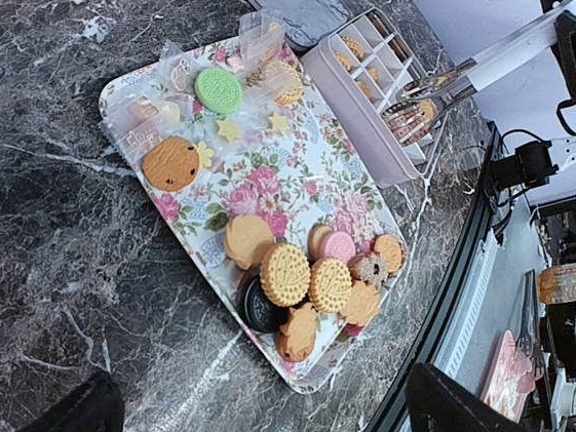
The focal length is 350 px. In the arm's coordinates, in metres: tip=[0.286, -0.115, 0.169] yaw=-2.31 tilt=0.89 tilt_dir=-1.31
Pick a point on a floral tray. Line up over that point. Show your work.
Floral tray: pixel (302, 179)
Where the gripper would land: (138, 343)
Offset right in the picture ≈ 0.141 m
Offset up in the picture ≈ 0.142 m
Picture right, in the arm's axes = (cos(yaw), sin(yaw)) = (cos(-2.31), sin(-2.31)) = (-0.674, -0.739)
Picture up, in the arm's axes = (-sin(yaw), cos(yaw)) = (0.739, -0.674)
Move = offset right · picture right + offset up · picture up = 0.141 · (-0.674, -0.739) + 0.142 · (0.739, -0.674) = (0.010, -0.200) m
New position = tip + move = (0.286, -0.115) + (0.010, -0.200) = (0.296, -0.315) m
Distance to move = √(0.010² + (-0.200)²) = 0.200 m
Already lined up (within 0.02 m)? 0.200 ≥ 0.02, so no
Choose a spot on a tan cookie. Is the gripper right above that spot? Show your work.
Tan cookie: pixel (169, 165)
Where the gripper would land: (138, 343)
Offset right in the picture ≈ 0.012 m
Offset up in the picture ≈ 0.125 m
Picture right, in the arm's axes = (cos(yaw), sin(yaw)) = (cos(-2.31), sin(-2.31)) = (-0.674, -0.739)
Picture up, in the arm's axes = (-sin(yaw), cos(yaw)) = (0.739, -0.674)
Move = offset right · picture right + offset up · picture up = 0.012 · (-0.674, -0.739) + 0.125 · (0.739, -0.674) = (0.084, -0.093) m
New position = tip + move = (0.286, -0.115) + (0.084, -0.093) = (0.370, -0.208) m
Distance to move = √(0.084² + (-0.093)²) = 0.125 m
Lined up (within 0.02 m)? 0.125 ≥ 0.02, so no
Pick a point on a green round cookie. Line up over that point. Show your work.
Green round cookie: pixel (218, 88)
Where the gripper would land: (138, 343)
Offset right in the picture ≈ 0.047 m
Offset up in the picture ≈ 0.202 m
Picture right, in the arm's axes = (cos(yaw), sin(yaw)) = (cos(-2.31), sin(-2.31)) = (-0.674, -0.739)
Picture up, in the arm's axes = (-sin(yaw), cos(yaw)) = (0.739, -0.674)
Move = offset right · picture right + offset up · picture up = 0.047 · (-0.674, -0.739) + 0.202 · (0.739, -0.674) = (0.118, -0.171) m
New position = tip + move = (0.286, -0.115) + (0.118, -0.171) = (0.404, -0.286) m
Distance to move = √(0.118² + (-0.171)²) = 0.208 m
Already lined up (within 0.02 m)? 0.208 ≥ 0.02, so no
